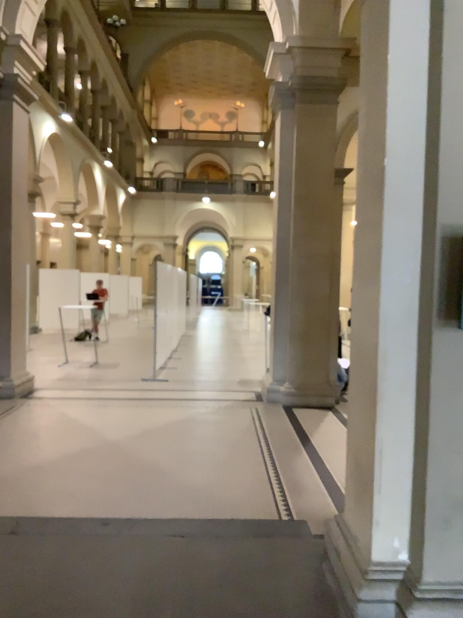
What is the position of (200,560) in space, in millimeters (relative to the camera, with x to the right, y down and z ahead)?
(-171, 1453, 2932)

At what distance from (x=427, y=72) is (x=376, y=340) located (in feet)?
3.97

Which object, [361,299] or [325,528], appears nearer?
[361,299]

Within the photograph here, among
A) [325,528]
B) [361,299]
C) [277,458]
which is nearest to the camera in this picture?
[361,299]

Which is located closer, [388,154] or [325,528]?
[388,154]

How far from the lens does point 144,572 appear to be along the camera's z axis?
280 cm

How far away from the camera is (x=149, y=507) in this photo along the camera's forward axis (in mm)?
3574

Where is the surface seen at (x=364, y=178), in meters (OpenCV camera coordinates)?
(0.71, -0.65, 2.75)

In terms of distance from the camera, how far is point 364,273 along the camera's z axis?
2652mm

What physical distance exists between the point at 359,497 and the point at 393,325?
95cm

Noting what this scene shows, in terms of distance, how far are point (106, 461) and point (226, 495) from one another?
120cm

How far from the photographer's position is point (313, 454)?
15.8 feet

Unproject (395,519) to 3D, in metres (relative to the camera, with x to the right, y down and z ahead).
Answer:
(0.77, 1.01, 2.42)

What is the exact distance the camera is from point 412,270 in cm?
236

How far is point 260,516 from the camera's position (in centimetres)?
348

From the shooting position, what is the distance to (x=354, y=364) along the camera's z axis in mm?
2877

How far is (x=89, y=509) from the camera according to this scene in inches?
138

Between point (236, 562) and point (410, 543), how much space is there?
1.04 meters

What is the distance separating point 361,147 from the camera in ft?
9.30

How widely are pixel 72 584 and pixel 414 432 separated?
1895 millimetres

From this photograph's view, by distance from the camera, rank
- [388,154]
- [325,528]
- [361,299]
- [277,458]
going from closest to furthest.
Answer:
1. [388,154]
2. [361,299]
3. [325,528]
4. [277,458]

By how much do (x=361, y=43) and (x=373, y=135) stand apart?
0.72 meters
